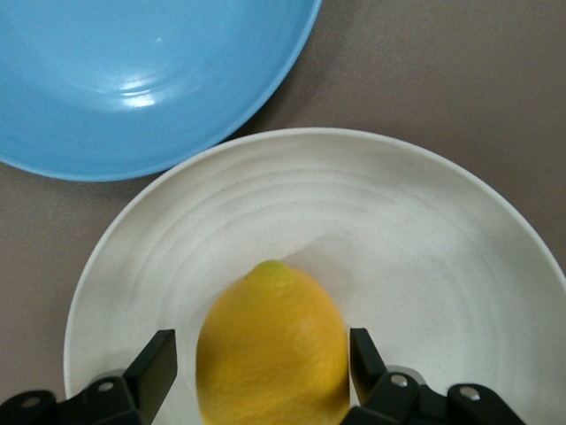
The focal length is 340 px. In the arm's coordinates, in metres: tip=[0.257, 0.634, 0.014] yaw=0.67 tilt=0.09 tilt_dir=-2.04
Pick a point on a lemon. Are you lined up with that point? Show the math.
Lemon: pixel (271, 350)
Going straight down, the gripper lands at: (262, 338)
Error right in the image ≈ 0.010 m
Error up in the image ≈ 0.018 m (measured parallel to the ground, though from here the point appears below the landing spot)
Image right, in the arm's axes = (cos(yaw), sin(yaw)) = (cos(0.67), sin(0.67)) = (0.784, 0.621)
Image up, in the arm's axes = (-sin(yaw), cos(yaw)) = (-0.621, 0.784)
Move = error right × image right + error up × image up = 0.010 × (0.784, 0.621) + 0.018 × (-0.621, 0.784) = (-0.003, 0.020) m
Target = tip + move = (0.257, 0.634) + (-0.003, 0.020) = (0.254, 0.654) m
Distance to move = √((-0.003)² + 0.020²) = 0.02022 m
Lined up (within 0.02 m)? 0.02022 ≥ 0.02, so no
